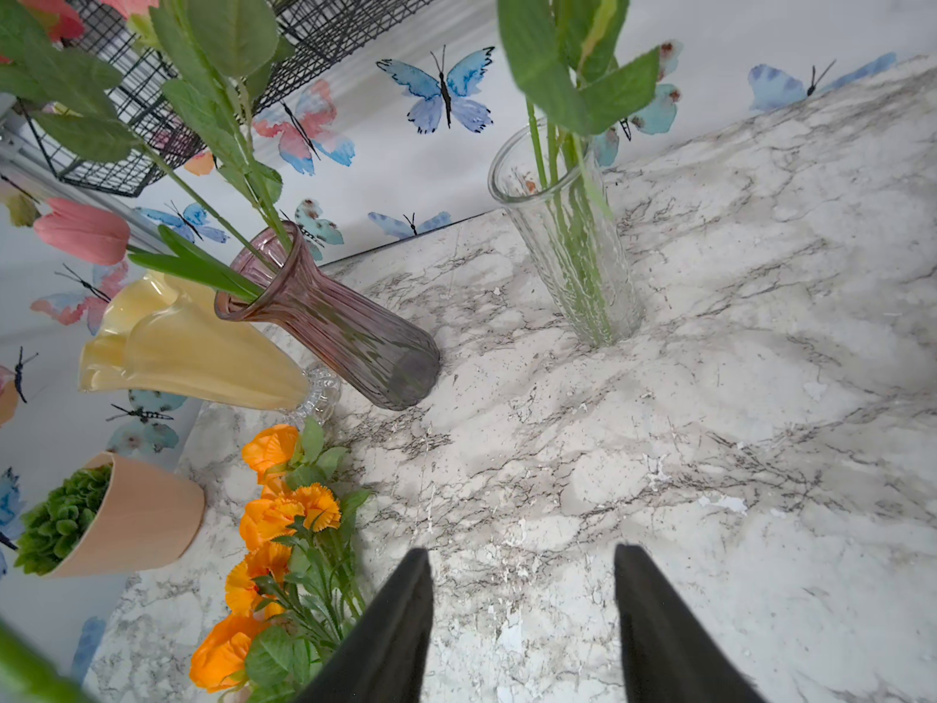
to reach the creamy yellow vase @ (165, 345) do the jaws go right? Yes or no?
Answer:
no
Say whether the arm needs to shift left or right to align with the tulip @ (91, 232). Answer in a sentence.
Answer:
To bring the tool in line with the tulip @ (91, 232), nudge it left.
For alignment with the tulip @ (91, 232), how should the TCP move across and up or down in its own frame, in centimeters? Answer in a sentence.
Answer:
In the end effector's frame, pointing the fingers straight at the tulip @ (91, 232) calls for a shift of 29.9 cm left and 3.3 cm up.
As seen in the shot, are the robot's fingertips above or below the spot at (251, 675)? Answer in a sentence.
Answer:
The robot's fingertips appear above the spot at (251, 675) in the shot.
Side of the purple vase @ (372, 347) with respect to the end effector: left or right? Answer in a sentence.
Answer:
To center on the purple vase @ (372, 347), the arm must translate left.
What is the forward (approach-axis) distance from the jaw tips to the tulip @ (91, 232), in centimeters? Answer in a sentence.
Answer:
The along-axis distance from the fingertips to the tulip @ (91, 232) works out to 21.5 cm.
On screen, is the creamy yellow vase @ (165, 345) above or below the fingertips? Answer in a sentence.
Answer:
In the camera image, the creamy yellow vase @ (165, 345) is above the fingertips.
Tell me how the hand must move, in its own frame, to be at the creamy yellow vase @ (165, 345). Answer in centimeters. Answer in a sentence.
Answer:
In the gripper's own frame, the offset from the fingertips to the creamy yellow vase @ (165, 345) is 33.2 cm left, 7.5 cm down and 26.7 cm forward.
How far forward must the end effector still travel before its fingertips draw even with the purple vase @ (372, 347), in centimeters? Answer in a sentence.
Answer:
Measured along the approach axis, the fingertips are short of the purple vase @ (372, 347) by 29.0 cm.
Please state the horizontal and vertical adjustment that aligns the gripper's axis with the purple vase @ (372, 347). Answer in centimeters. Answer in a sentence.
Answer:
The alignment correction needed for the purple vase @ (372, 347) in the gripper frame is 14.5 cm left and 8.7 cm down.
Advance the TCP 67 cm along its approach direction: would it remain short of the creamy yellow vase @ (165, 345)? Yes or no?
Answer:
no
